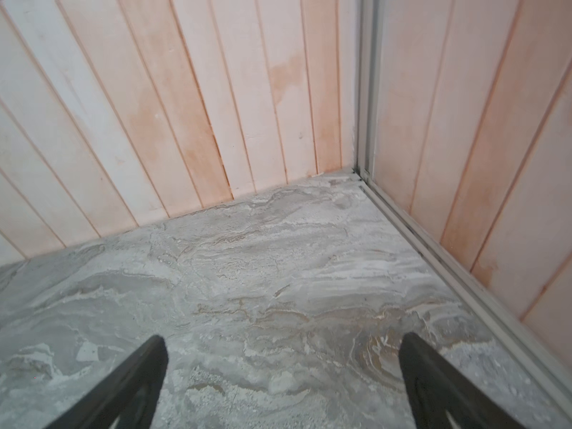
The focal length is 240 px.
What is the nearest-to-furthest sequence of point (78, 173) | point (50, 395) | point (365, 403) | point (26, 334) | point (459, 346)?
point (365, 403)
point (459, 346)
point (50, 395)
point (26, 334)
point (78, 173)

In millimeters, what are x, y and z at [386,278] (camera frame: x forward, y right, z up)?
(288, 119, -71)

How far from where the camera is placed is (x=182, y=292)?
32.2cm

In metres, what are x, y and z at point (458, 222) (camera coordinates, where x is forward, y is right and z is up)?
(0.324, 0.230, -0.010)

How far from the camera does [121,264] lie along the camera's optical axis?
381 millimetres

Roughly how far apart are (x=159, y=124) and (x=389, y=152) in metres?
0.405

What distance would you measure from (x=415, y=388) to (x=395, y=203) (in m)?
0.394

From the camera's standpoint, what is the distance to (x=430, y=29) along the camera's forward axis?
11.25 inches

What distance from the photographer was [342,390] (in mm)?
215

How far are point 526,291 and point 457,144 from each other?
167mm

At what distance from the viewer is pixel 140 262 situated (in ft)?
1.239

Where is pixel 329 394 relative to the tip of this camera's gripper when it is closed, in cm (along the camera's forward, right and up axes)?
(11.9, 4.1, -10.0)

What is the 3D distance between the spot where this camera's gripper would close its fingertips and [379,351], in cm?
18.2

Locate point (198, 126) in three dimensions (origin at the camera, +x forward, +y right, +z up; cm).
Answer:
(41.8, -15.4, 14.5)

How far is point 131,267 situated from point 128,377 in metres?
0.359

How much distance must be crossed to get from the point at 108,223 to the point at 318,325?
1.490ft

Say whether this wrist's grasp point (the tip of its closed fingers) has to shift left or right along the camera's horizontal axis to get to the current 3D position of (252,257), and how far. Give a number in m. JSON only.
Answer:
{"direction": "left", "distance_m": 0.047}

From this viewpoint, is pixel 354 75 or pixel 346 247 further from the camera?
pixel 354 75

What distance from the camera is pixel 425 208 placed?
0.378 meters

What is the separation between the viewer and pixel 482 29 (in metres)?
0.233

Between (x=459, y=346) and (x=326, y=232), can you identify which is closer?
(x=459, y=346)

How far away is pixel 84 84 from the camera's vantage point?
354 mm

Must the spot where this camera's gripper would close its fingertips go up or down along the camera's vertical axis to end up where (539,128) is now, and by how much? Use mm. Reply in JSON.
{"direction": "up", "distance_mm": 119}

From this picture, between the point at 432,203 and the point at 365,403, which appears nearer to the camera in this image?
the point at 365,403

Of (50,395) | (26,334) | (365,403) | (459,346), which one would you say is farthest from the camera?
(26,334)

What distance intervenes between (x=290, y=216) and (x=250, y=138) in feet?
0.531

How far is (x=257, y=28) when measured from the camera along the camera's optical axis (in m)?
0.362
